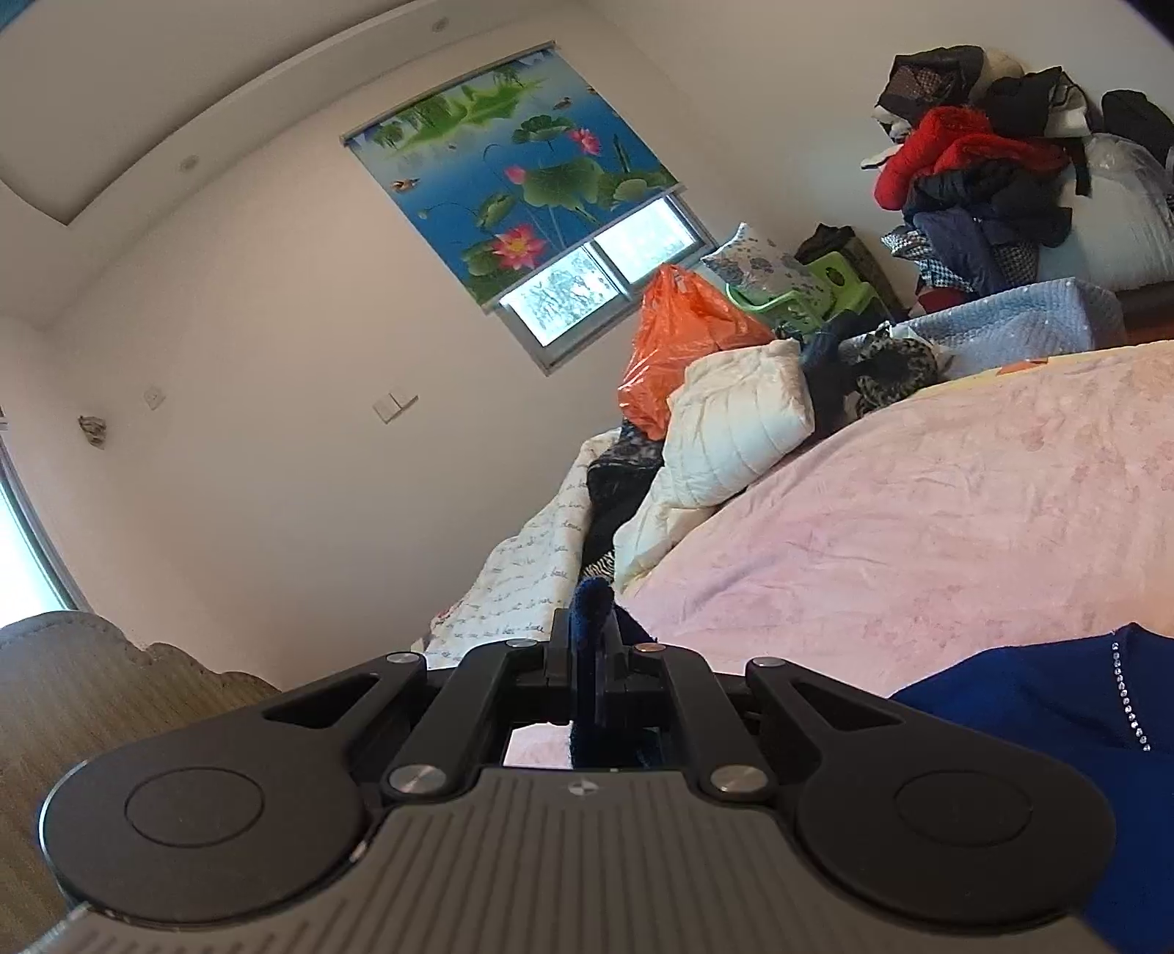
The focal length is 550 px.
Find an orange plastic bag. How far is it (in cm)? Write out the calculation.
Location: (687, 319)
Opposite edges: (623, 415), (722, 296)
Size in pixels = √((722 - 623)² + (415 - 296)²) = 155 px
Actual size ≈ 35.9 cm
Depth = focal length × actual size / size in pixels = 550 × 35.9 / 155 = 127.4 cm
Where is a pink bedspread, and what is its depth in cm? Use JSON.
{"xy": [988, 511], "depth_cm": 42.9}
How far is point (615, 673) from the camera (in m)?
0.095
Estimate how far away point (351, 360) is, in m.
2.100
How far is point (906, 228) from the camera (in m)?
1.430
